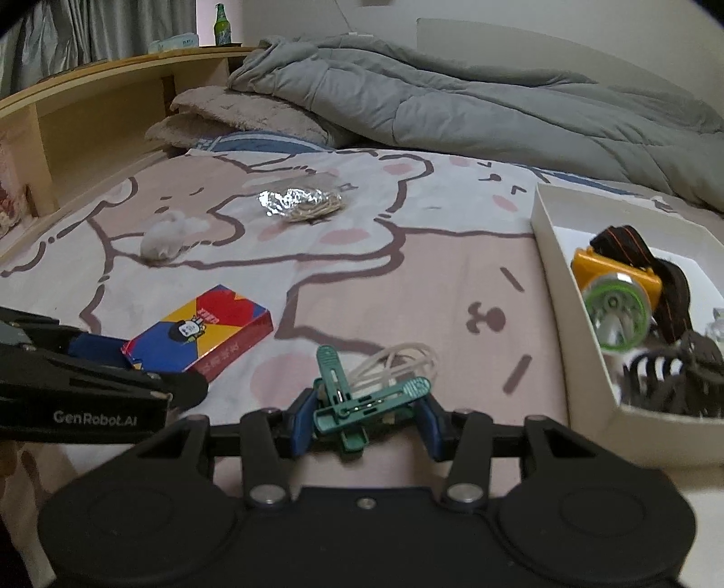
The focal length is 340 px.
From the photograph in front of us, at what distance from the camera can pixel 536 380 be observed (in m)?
0.178

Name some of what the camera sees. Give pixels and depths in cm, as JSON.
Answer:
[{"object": "orange headlamp", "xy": [615, 289], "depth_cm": 15.7}, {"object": "white cardboard box", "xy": [561, 289], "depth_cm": 20.4}]

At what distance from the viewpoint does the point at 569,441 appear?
7.1 cm

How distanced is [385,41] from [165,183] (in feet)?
2.479

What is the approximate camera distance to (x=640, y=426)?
0.106 meters

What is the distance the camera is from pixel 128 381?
0.112m

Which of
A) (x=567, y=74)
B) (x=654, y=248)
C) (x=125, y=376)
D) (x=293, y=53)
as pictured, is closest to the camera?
(x=125, y=376)

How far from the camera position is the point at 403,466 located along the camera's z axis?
0.455ft

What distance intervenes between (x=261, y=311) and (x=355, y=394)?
96 millimetres

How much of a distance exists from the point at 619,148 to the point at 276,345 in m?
0.821

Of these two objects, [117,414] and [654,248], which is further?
[654,248]

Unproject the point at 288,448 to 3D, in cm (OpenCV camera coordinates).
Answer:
(-2.5, 4.1, 9.5)

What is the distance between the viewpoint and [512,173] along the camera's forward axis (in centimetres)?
46.0

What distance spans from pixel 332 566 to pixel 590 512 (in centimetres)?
4.5

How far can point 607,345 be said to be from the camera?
6.58 inches

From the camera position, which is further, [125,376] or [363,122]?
[363,122]

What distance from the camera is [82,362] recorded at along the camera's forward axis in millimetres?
98

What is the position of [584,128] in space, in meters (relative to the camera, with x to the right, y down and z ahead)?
(0.487, -0.421, 0.562)
